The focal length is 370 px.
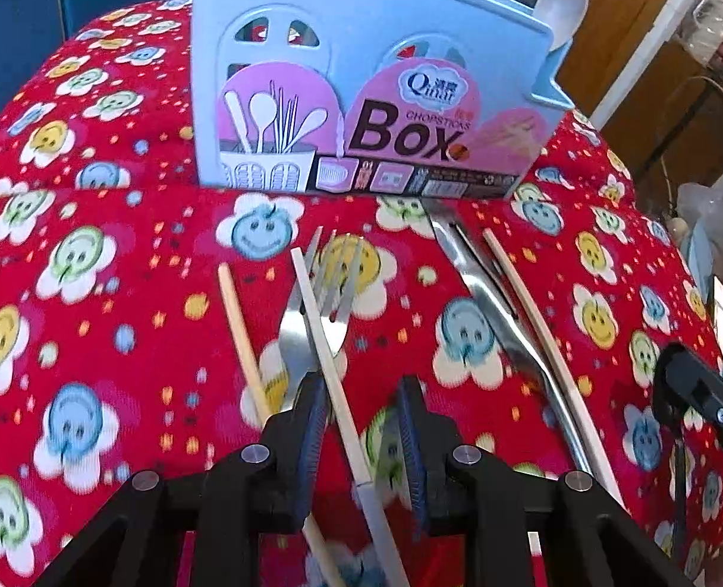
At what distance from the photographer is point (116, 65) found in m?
0.194

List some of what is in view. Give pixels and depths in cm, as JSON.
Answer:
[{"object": "white spoon", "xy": [563, 10], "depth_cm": 13.6}, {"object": "tan chopstick", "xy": [242, 328], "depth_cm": 12.5}, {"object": "pale chopstick", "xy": [326, 346], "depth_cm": 13.0}, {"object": "metal fork", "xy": [323, 298], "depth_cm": 14.1}, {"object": "pale blue box", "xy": [367, 101], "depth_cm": 13.4}, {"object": "long steel utensil", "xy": [486, 304], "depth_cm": 15.5}]

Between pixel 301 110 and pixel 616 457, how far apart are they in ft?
0.690

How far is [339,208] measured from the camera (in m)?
0.168

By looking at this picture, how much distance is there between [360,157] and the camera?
0.160 m

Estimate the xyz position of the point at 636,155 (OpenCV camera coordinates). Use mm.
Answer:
(902, -449, 892)

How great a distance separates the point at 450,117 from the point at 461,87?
0.054 ft

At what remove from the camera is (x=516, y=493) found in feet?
0.204

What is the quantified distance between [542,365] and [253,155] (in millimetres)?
156

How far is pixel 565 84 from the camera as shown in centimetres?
114.5

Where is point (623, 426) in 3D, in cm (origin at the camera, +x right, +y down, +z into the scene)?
(13.1, 6.7, 14.1)

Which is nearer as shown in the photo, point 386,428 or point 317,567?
point 317,567

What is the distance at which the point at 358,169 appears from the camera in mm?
166

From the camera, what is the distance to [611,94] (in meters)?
1.054

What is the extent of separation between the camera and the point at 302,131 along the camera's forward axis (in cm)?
14.1

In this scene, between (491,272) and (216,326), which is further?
(491,272)

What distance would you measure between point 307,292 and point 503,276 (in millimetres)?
92
